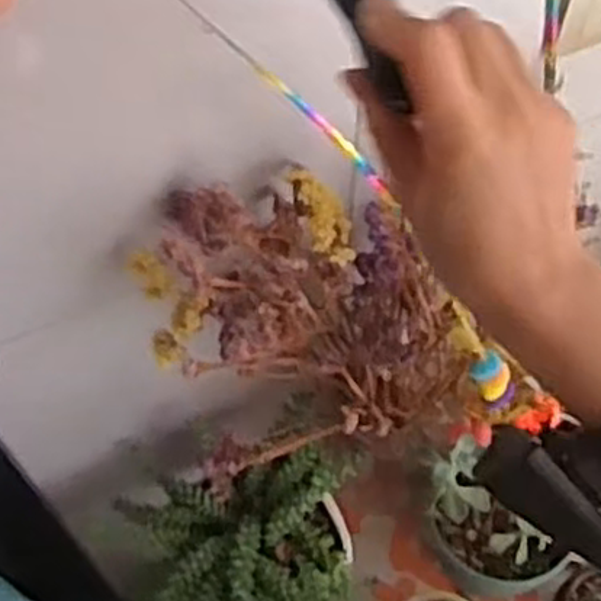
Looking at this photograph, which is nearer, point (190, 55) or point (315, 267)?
point (190, 55)

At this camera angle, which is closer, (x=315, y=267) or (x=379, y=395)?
(x=315, y=267)

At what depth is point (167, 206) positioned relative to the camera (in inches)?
25.24

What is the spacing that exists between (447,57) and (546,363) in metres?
0.125

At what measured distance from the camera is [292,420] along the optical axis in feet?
3.076

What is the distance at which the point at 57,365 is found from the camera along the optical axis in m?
0.906

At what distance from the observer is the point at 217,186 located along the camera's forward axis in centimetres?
61.8

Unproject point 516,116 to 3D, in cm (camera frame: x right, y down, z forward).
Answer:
(8.1, -6.9, 37.9)

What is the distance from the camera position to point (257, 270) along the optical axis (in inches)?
26.21

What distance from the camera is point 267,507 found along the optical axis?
2.880 ft

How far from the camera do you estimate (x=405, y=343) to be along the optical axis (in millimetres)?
732

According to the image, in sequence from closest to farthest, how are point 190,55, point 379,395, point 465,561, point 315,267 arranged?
point 190,55
point 315,267
point 379,395
point 465,561

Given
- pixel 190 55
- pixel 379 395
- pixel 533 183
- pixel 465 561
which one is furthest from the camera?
pixel 465 561

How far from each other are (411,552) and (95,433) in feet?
1.147

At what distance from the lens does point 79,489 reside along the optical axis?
3.093 ft

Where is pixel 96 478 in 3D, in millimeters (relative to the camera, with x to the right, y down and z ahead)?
(-189, 165, 943)

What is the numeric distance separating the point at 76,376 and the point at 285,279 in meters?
0.337

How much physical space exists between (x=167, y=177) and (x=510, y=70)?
29.1cm

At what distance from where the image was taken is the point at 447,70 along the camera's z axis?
0.370 meters

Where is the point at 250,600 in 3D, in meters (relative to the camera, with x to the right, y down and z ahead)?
(-0.041, 0.248, 0.842)

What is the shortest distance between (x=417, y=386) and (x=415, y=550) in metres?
0.265

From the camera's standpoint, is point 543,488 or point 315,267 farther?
point 315,267

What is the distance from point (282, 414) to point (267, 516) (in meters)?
0.103
